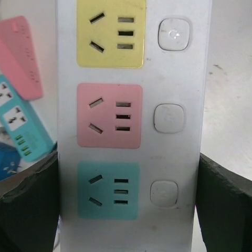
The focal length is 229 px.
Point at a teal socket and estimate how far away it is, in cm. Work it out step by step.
Location: (108, 190)
Endpoints: (77, 189), (138, 191)
Size in pixels = √((138 − 77)² + (191 − 189)²) = 61 px
Physical size ≈ 3.5 cm
Depth = focal length × physical size ÷ size in pixels = 229 × 3.5 ÷ 61 = 13.1 cm
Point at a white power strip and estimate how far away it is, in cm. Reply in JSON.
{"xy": [179, 69], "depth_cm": 12.0}
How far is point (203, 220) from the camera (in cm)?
11.9
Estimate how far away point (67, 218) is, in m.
0.135
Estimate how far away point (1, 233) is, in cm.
7.2
